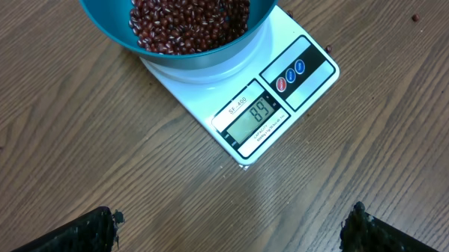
Are my finger tips less than 10 cm off from the scale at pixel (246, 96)? No.
Please say distance from gripper finger tip until the display. 16.9 cm.
